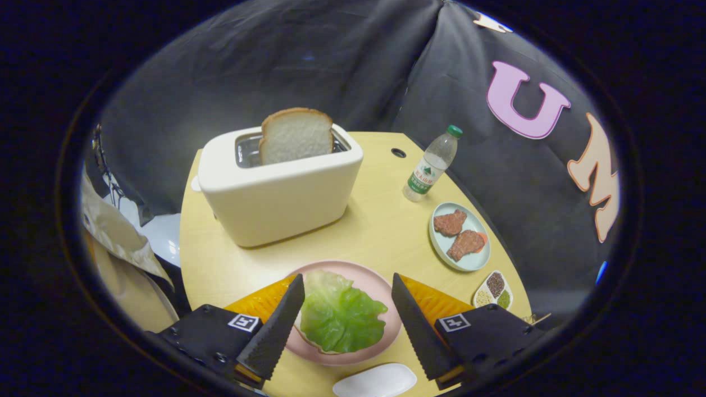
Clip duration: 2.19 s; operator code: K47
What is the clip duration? 2.19 s
The pink plate at (378, 283) and the meat plate at (441, 243): which of them is farther from the lens? the meat plate
Let me know whether the bread slice at (295, 135) is farther from the camera than 9 centimetres. yep
how far between the bench at (378, 227) and the pink plate at (378, 283)
I need it in cm. 14.0 centimetres
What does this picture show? A two-jawed gripper reaches over a small table set with a toaster and various food items, in front of dark fabric.
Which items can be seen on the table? Toaster, bread, bottle, lettuce, plates, brown patties
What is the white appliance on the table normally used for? It is used to brown slices of bread with heat.
